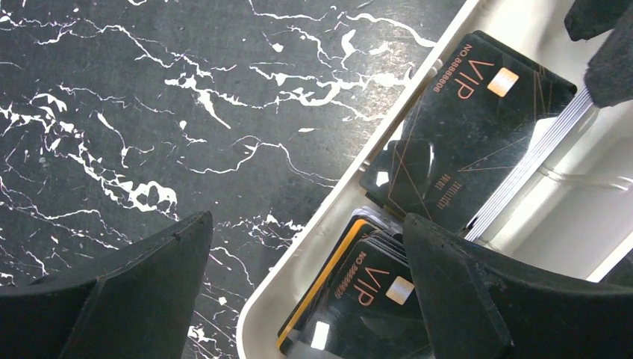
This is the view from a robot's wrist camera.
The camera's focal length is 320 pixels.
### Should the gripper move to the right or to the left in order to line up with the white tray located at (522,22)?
right

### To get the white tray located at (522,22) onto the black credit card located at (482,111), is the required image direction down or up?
down

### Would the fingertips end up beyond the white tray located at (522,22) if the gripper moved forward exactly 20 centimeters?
Yes

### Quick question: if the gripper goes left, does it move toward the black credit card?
No

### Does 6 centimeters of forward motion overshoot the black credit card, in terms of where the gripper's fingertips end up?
Yes

